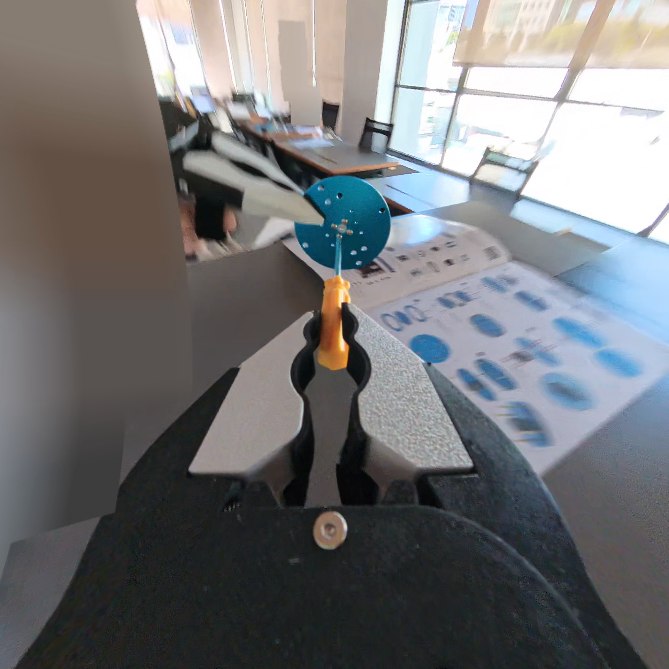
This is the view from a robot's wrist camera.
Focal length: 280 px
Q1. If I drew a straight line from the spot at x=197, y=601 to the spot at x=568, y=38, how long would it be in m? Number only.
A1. 4.156

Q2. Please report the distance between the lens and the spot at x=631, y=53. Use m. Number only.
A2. 2.207

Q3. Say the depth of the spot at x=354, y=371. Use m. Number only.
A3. 0.106

